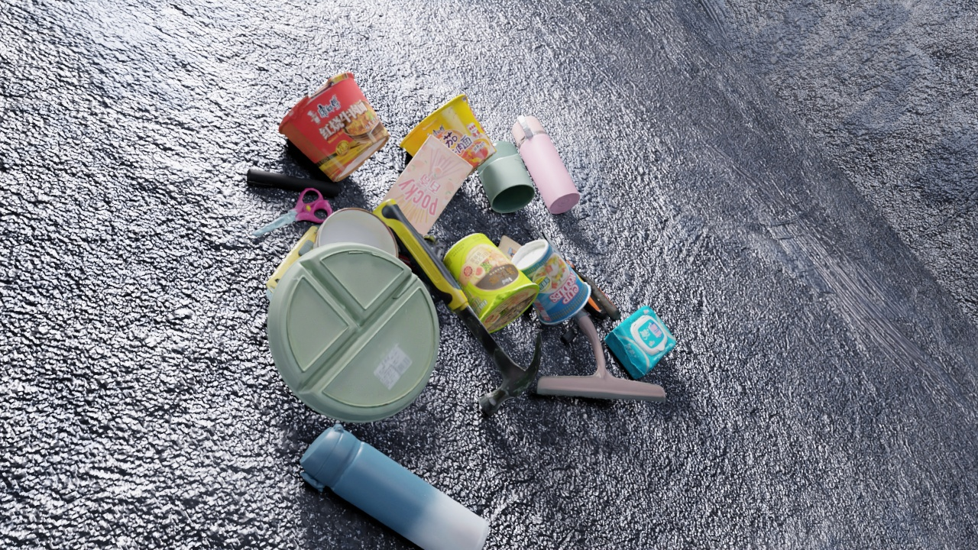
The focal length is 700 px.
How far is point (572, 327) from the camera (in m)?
1.20
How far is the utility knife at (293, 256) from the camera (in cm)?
92.2
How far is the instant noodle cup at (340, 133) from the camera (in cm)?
102.6
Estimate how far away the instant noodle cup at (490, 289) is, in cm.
104.5
